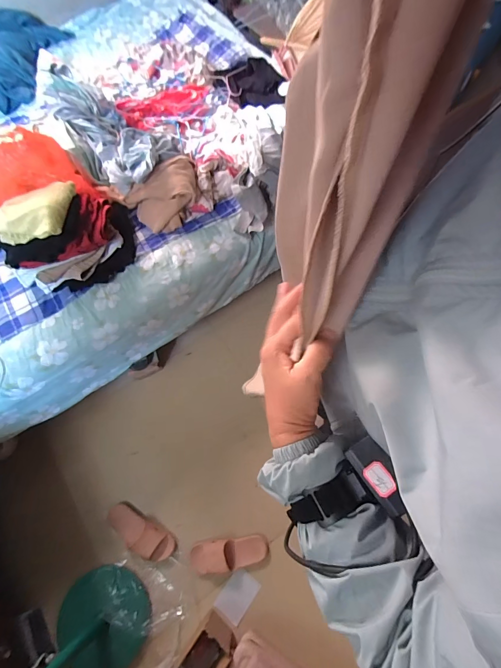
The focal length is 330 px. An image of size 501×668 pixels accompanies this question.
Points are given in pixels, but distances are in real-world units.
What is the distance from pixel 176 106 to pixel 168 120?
6.9 cm

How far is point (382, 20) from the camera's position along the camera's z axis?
13.6cm

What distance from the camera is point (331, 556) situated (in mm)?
278

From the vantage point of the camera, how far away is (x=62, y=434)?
1377mm

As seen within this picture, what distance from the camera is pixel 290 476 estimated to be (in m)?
0.291

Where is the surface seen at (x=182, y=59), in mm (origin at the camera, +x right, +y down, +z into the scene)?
(-267, -1072, 1279)

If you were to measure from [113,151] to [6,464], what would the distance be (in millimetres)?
1190

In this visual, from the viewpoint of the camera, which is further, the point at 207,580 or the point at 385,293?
the point at 207,580

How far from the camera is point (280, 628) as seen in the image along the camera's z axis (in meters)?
1.110

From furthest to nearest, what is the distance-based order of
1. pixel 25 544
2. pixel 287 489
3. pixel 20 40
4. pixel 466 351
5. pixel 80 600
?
1. pixel 20 40
2. pixel 25 544
3. pixel 80 600
4. pixel 287 489
5. pixel 466 351

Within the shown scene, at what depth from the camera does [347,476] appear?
304 mm

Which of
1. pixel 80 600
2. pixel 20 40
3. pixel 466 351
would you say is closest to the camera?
pixel 466 351

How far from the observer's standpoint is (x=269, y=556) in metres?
1.112

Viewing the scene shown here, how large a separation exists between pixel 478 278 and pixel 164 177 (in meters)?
0.991

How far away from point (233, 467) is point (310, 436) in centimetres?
102.4

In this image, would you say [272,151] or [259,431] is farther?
[259,431]

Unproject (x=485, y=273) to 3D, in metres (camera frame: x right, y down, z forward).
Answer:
(0.139, -0.036, 0.193)

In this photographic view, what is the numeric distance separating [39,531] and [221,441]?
72.3 cm

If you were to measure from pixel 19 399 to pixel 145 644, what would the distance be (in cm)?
88.0

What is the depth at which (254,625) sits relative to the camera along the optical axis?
1087 mm

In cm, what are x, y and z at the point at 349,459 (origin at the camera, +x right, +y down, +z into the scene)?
(9.2, 11.6, 30.3)

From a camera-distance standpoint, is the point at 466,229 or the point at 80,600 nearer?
the point at 466,229

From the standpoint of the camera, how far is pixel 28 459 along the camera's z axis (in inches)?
50.46
